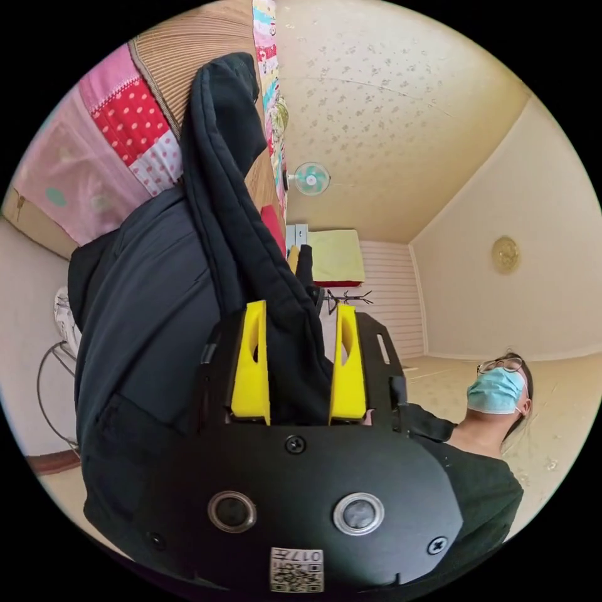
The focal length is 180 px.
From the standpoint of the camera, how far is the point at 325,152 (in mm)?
1614

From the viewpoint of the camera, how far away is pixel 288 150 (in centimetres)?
155.8

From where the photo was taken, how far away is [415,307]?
3.444 meters

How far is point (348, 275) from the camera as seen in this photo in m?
3.079

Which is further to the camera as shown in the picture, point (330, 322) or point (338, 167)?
point (330, 322)

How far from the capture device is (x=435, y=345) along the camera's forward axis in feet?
9.849

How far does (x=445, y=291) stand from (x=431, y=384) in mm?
2155

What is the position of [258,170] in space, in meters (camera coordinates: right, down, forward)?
(-0.233, -0.695, 0.716)

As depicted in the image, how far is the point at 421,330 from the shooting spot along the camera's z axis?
3.372 m

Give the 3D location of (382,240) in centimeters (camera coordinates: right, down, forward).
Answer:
(172.6, -151.0, 354.4)

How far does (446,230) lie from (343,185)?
2.027 meters

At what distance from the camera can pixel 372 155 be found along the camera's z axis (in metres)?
1.590

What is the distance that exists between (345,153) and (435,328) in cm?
345.0

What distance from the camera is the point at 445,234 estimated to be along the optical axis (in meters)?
2.433

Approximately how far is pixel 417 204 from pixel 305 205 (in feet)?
6.355

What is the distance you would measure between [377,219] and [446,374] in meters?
2.774

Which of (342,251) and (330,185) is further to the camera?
(342,251)

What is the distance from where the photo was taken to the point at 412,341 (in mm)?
3326

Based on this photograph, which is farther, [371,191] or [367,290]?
[367,290]

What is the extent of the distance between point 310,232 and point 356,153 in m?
1.735

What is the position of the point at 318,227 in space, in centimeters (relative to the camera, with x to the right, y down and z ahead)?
(26.5, -156.5, 322.7)
